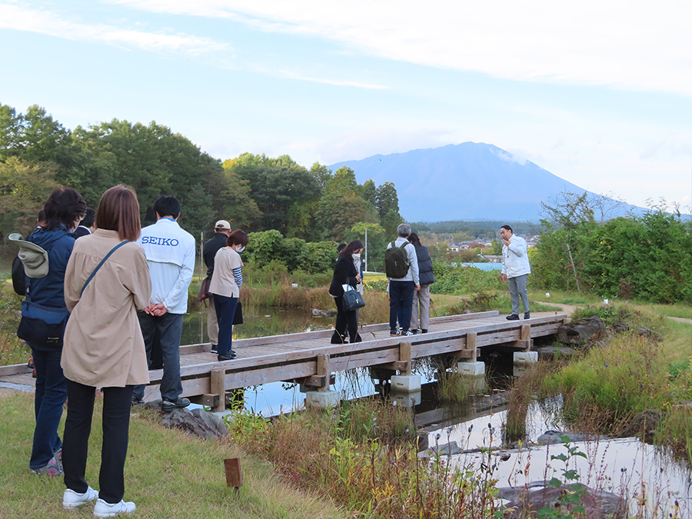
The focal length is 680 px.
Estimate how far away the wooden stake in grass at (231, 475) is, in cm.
431.6
